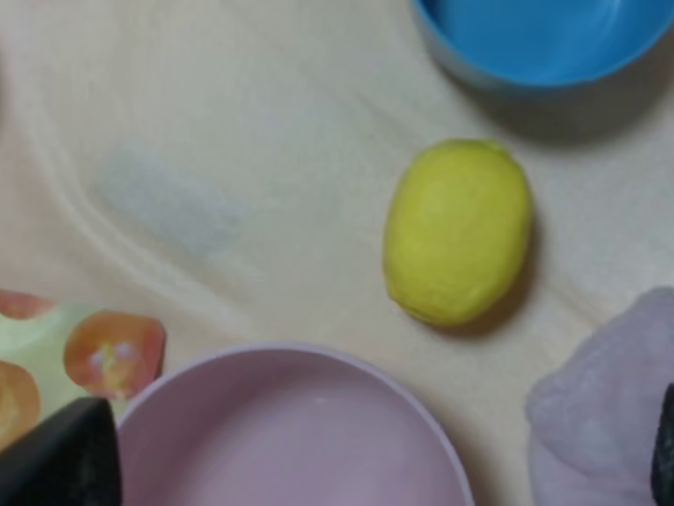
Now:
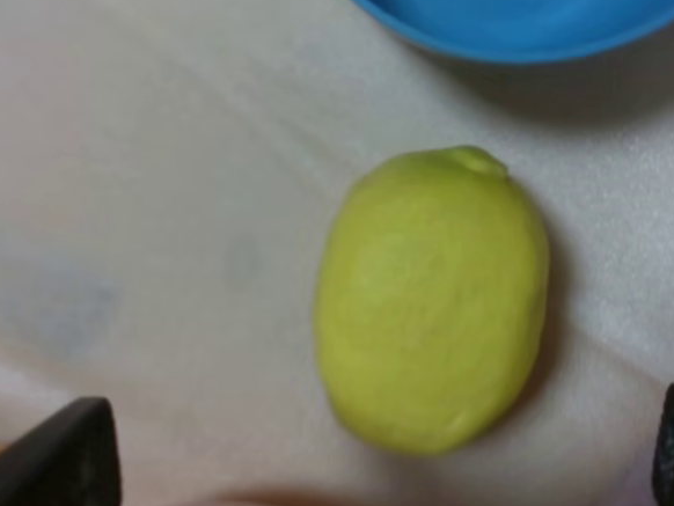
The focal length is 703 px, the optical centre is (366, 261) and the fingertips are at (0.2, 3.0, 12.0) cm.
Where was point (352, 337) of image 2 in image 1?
[417, 233]
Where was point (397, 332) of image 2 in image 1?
[444, 231]
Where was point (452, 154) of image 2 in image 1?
[481, 141]
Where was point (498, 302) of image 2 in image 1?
[504, 219]
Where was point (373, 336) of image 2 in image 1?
[430, 233]
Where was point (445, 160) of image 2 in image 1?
[477, 143]
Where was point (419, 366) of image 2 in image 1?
[455, 253]
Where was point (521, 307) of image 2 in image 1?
[517, 224]
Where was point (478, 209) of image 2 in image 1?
[497, 168]
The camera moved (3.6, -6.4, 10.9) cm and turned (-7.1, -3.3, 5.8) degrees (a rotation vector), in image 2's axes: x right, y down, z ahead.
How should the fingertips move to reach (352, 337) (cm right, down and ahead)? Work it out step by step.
Match in image 1: (417, 233)
Lens distortion: small
Without the rotation = (417, 233) rotated by (7.1, 3.3, -5.8) degrees = (451, 137)
Disparity in y = 137 - 337 = -200 px
Pixels from centre = 137 - 261 = -124 px
Depth = (focal length * move down - pixels from centre * move ahead) / disparity = (703 * (-6.4) - (-124) * 10.9) / (-200) = (-4499.2 - (-1351.6)) / (-200) = -3147.6 / (-200) = 15.7 cm
Right of the camera = (x - centre x) * depth / focal length = (352 - 366) * 15.7 / 703 = -0.3 cm
Down from the camera = (y - centre y) * depth / focal length = (337 - 261) * 15.7 / 703 = 1.7 cm
From the fingertips = (right, down, depth) - fingertips = (-0.3, 1.7, 15.7) - (0.2, 3.0, 12.0) = (-0.5, -1.3, 3.7) cm
If I closed now, would that point be between the fingertips? no
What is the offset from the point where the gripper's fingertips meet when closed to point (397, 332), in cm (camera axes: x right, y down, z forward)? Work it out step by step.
Match in image 1: (444, 231)
Lens distortion: small
Without the rotation = (444, 231) rotated by (7.1, 3.3, -5.8) degrees = (479, 132)
Disparity in y = 132 - 332 = -200 px
Pixels from centre = 132 - 261 = -129 px
Depth = (focal length * move down - pixels from centre * move ahead) / disparity = (703 * (-6.4) - (-129) * 10.9) / (-200) = (-4499.2 - (-1406.1)) / (-200) = -3093.1 / (-200) = 15.5 cm
Right of the camera = (x - centre x) * depth / focal length = (397 - 366) * 15.5 / 703 = 0.7 cm
Down from the camera = (y - centre y) * depth / focal length = (332 - 261) * 15.5 / 703 = 1.6 cm
From the fingertips = (right, down, depth) - fingertips = (0.7, 1.6, 15.5) - (0.2, 3.0, 12.0) = (0.5, -1.4, 3.5) cm
If I closed now, would that point be between the fingertips? no
